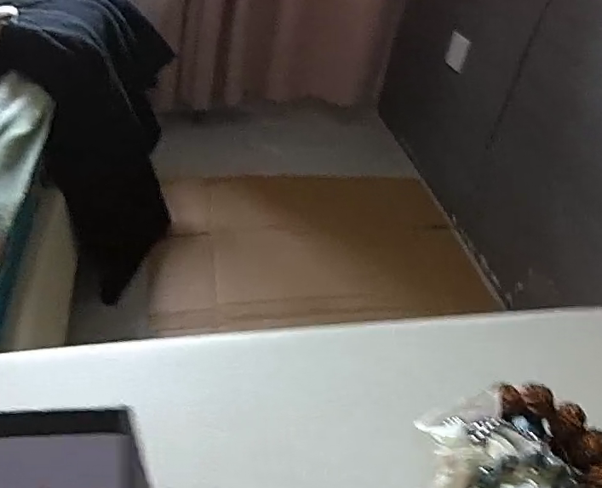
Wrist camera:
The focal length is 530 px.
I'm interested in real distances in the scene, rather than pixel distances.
> What is the distance between point x=114, y=141 and point x=571, y=427, measured point to point? Roughly is fine. Write numbers in words.
Seventy-seven centimetres.
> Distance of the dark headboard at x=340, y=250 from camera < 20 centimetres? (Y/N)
Not found.
> Estimate the camera's range to point x=252, y=59. Roughly is fine. Write numbers in words.
One hundred forty-five centimetres.
> Point to the table.
x=305, y=398
